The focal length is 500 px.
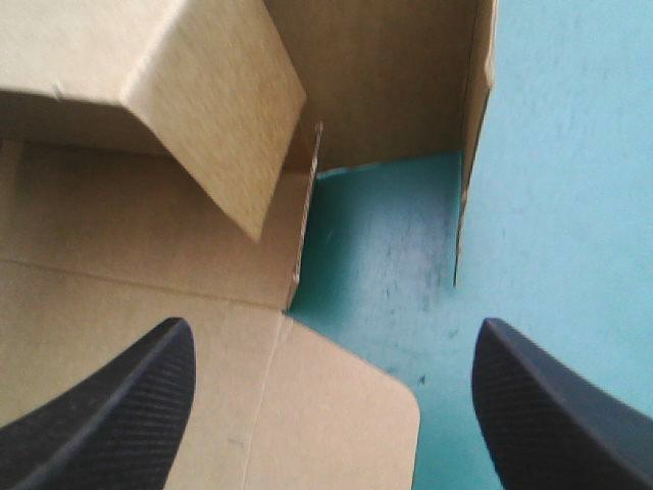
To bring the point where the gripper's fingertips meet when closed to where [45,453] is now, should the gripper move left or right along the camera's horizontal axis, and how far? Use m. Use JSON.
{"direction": "left", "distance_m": 0.038}

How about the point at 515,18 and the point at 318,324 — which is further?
the point at 515,18

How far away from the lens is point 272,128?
25.1 centimetres

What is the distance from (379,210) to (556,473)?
27.1 centimetres

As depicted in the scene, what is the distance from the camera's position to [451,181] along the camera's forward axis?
347 mm

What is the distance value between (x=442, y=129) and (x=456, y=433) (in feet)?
0.609

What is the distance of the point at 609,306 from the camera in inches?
11.93

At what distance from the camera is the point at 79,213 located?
1.281 feet

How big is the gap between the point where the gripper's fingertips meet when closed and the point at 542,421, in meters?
0.050

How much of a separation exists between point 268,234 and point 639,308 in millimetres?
236

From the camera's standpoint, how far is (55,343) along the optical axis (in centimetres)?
35.6

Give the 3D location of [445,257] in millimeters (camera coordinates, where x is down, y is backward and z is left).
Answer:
(24, -330, -78)

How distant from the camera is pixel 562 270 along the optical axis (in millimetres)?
315

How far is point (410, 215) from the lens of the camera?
344 millimetres

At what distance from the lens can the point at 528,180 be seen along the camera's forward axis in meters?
0.337

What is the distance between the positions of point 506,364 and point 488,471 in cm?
22.2

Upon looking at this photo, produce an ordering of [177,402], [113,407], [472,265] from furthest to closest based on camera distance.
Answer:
1. [472,265]
2. [177,402]
3. [113,407]

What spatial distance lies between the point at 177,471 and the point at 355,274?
16.4cm

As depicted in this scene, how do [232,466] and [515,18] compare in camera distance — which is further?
[515,18]

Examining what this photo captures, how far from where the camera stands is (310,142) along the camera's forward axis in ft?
1.089

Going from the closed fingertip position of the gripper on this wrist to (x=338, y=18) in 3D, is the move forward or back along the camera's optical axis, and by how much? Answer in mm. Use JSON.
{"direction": "forward", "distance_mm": 118}

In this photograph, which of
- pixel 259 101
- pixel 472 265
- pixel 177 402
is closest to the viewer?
pixel 177 402

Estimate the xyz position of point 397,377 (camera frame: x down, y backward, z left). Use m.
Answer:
(0.096, -0.310, -0.044)

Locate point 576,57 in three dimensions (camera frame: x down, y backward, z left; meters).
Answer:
(-0.115, -0.359, -0.177)

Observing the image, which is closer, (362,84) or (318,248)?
(362,84)

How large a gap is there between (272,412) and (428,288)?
0.410ft

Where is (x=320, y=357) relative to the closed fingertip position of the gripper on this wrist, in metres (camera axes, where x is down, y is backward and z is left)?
(0.055, -0.199, 0.004)
